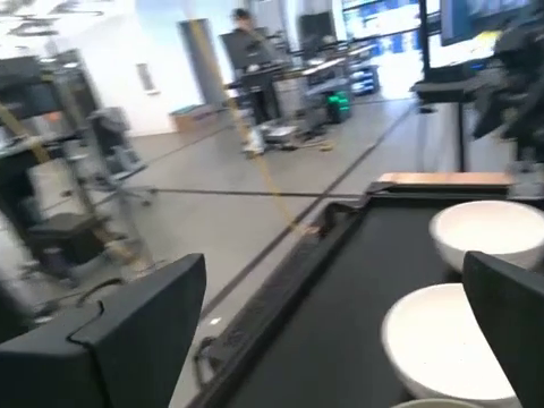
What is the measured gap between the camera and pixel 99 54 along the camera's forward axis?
5644 millimetres

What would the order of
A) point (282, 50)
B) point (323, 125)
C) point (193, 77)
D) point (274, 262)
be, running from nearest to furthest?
point (274, 262), point (282, 50), point (323, 125), point (193, 77)

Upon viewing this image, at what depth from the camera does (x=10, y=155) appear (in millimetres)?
2592

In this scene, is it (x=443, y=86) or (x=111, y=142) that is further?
(x=111, y=142)

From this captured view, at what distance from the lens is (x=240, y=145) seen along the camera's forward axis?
544.6cm

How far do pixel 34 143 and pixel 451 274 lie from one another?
2.893 metres

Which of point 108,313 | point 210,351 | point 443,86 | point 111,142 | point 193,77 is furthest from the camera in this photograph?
point 193,77

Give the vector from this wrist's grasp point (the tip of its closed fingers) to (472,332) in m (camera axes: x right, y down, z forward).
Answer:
(0.204, 0.124, 0.281)

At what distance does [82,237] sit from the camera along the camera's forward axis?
2.798 meters

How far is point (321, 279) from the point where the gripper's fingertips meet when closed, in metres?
0.523

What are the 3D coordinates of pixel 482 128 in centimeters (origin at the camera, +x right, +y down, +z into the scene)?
(29.7, -10.7, 49.3)

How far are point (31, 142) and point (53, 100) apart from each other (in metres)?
0.326

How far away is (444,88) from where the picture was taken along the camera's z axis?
1.158 metres

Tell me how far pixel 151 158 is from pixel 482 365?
5.925 meters

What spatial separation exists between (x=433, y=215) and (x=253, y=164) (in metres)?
3.897

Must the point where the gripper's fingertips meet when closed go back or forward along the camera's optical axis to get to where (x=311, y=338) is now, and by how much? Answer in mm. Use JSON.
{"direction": "forward", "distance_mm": 393}

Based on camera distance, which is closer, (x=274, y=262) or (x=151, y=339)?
(x=151, y=339)

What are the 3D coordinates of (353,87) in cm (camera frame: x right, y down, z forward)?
(123.3, -175.6, 546.8)

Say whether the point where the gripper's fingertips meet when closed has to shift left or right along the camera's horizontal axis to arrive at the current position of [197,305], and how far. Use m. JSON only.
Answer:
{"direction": "left", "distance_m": 0.040}

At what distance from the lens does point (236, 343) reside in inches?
20.20

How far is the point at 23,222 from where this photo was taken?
111.84 inches

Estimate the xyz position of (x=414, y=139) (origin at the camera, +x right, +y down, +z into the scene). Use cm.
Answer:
(156.7, -70.4, 391.2)

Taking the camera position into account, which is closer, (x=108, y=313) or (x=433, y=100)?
(x=108, y=313)

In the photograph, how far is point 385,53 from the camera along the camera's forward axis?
16.876 ft

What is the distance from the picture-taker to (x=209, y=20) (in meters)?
5.704

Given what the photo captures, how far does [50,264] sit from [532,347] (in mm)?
3354

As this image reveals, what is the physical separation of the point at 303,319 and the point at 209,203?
10.536 ft
